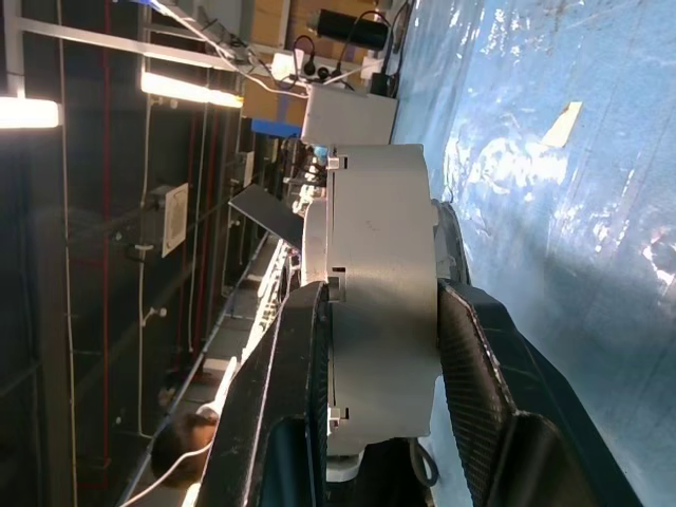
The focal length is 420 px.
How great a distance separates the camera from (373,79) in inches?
36.62

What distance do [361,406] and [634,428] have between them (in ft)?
0.32

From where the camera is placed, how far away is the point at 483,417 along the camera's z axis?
0.217ft

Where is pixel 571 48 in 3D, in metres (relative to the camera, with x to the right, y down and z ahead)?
(0.123, -0.105, 0.209)

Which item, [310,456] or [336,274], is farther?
[336,274]

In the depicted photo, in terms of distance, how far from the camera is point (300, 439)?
2.40 inches

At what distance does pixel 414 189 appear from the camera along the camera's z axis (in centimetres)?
10.1

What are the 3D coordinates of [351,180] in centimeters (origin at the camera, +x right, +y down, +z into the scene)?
(0.5, -1.8, 10.4)

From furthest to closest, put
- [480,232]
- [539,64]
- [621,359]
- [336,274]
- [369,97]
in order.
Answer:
[369,97] > [480,232] > [539,64] > [621,359] > [336,274]

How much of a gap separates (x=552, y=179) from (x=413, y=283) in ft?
0.50

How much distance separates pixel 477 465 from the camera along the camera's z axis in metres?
0.07

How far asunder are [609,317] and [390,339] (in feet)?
0.35

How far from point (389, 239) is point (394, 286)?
0.44 inches

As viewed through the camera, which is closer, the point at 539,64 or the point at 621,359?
the point at 621,359

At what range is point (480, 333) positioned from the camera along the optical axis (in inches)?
2.79

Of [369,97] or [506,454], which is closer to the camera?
[506,454]

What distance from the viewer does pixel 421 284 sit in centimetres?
9.0

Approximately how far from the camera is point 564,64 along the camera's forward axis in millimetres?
213

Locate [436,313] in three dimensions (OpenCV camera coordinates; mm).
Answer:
(23, 13, 90)

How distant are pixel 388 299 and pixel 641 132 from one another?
0.423 feet

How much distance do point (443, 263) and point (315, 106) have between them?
0.80 metres

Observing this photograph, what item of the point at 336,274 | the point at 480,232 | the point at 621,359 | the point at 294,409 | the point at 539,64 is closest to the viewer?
the point at 294,409

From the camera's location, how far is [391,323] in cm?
9.1
